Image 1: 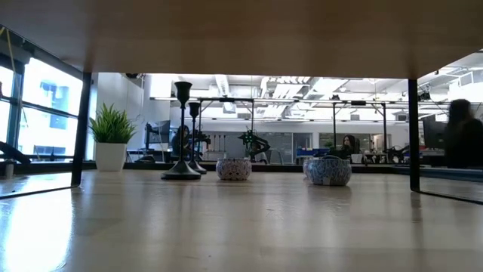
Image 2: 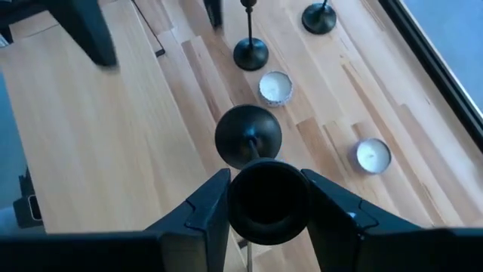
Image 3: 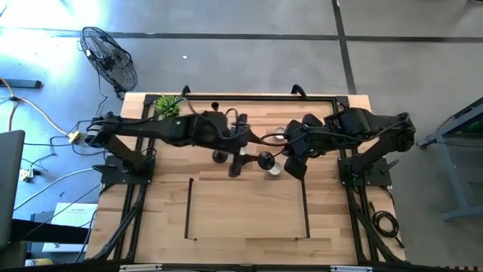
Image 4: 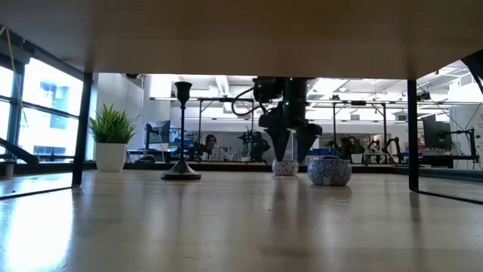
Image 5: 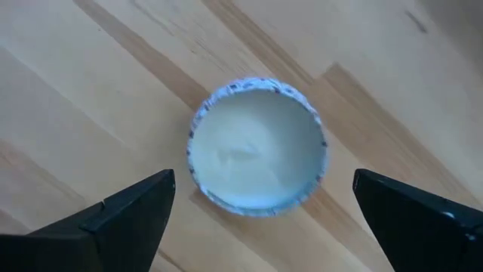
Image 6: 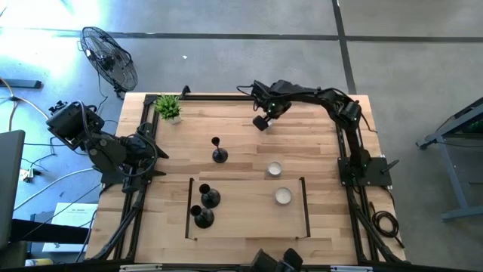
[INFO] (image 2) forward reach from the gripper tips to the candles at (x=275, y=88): 348 millimetres
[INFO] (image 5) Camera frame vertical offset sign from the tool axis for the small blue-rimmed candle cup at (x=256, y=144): up
